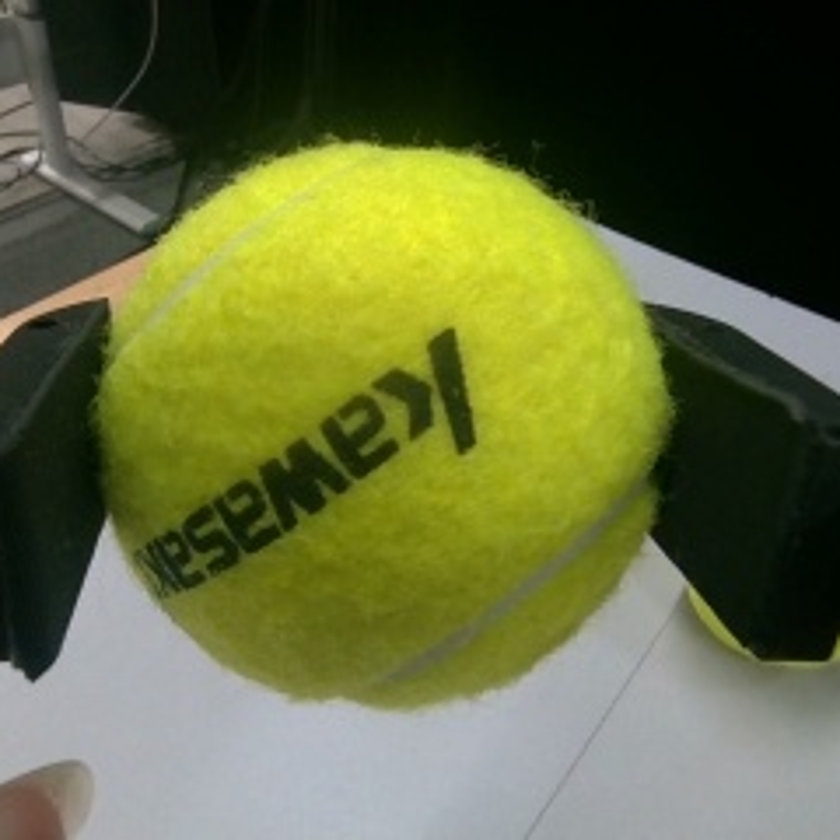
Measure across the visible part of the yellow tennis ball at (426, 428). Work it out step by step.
Actual size ≈ 6.9 cm
Opposite edges: (99, 399), (660, 450)
Apparent size = √((660 - 99)² + (450 - 399)²) = 563 px
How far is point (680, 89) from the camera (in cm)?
109.4
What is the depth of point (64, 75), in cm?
192.9
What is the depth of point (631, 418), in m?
0.09
